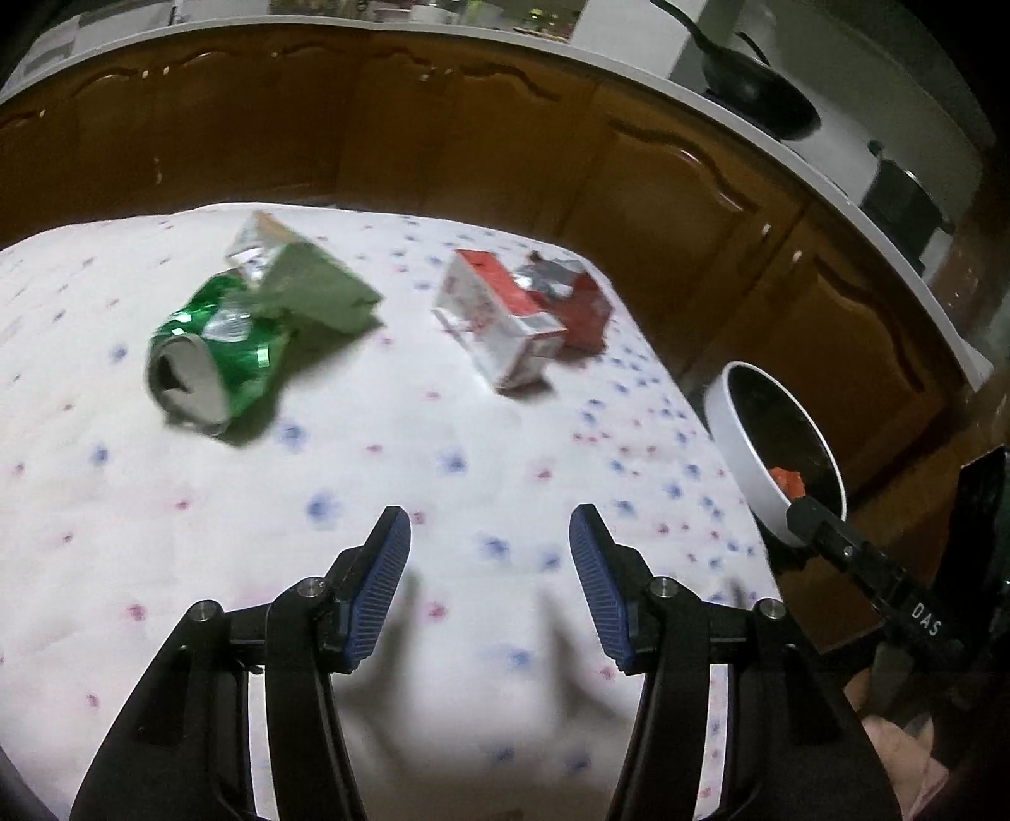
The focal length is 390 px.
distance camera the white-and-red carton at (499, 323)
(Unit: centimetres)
21.7 cm
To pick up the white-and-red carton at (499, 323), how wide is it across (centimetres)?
5.2 cm
